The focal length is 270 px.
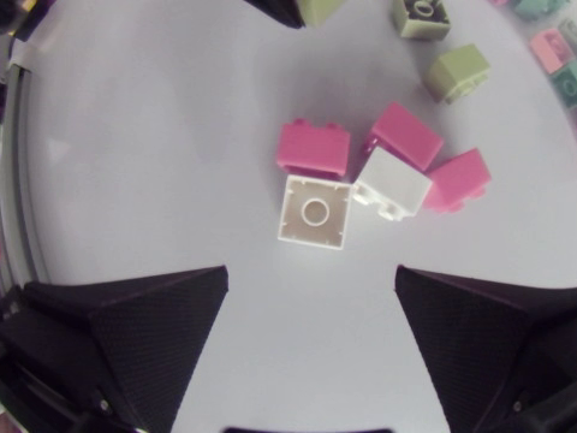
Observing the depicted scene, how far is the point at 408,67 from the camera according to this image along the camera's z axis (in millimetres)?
143

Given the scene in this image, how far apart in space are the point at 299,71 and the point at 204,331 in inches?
5.91

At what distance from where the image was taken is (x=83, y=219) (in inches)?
6.92

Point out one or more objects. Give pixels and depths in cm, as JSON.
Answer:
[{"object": "pink brick", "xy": [311, 144], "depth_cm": 12.2}, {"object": "white brick", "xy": [315, 213], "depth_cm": 13.1}]

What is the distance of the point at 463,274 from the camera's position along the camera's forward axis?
0.139 meters

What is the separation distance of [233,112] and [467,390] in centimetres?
17.4

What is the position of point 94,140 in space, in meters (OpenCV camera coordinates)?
(-0.160, -0.058, 0.175)

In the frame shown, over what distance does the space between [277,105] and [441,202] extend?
108mm

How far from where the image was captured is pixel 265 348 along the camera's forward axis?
0.156 metres

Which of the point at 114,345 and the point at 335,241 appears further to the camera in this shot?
the point at 335,241

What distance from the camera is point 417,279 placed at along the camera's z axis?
0.293 ft

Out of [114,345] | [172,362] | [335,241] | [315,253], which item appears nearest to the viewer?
[114,345]

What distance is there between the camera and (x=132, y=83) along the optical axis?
17.0 centimetres

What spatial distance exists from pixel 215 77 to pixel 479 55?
16.5cm

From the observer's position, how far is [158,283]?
0.070 m

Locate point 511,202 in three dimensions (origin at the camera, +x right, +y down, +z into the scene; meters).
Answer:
(0.144, -0.007, 0.134)

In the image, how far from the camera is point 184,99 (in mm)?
163

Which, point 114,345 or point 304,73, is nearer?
point 114,345
